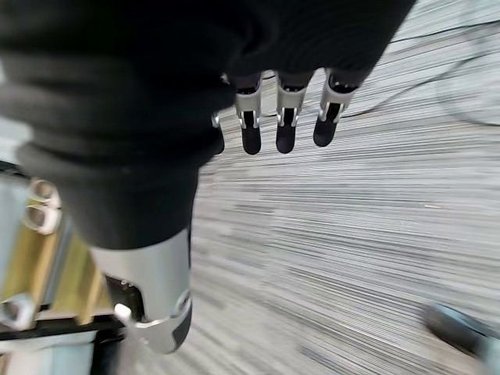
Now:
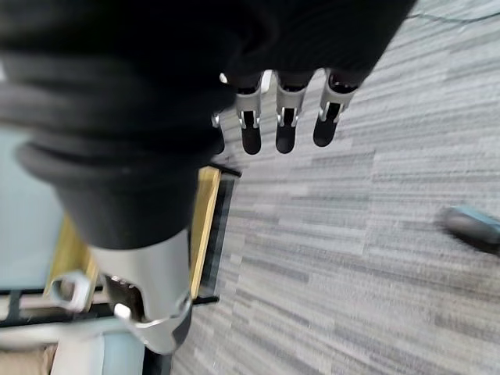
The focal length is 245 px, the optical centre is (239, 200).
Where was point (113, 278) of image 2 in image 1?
on the gripper
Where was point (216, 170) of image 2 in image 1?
hidden
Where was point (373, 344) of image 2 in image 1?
[259, 365]
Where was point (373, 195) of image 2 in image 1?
[273, 242]
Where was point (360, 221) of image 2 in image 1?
[263, 262]
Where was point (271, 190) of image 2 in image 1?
[207, 225]
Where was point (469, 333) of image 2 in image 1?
[318, 361]
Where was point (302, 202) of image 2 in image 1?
[227, 240]
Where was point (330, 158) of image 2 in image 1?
[249, 205]
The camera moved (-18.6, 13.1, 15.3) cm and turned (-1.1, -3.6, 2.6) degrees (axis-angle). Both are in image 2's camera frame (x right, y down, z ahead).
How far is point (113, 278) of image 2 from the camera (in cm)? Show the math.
Same point in image 1: it moves with the camera, so can't triangulate
Estimated depth ≈ 5.8 cm
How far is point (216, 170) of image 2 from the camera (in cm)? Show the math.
Same point in image 1: hidden, so can't triangulate
Estimated depth ≈ 104.3 cm
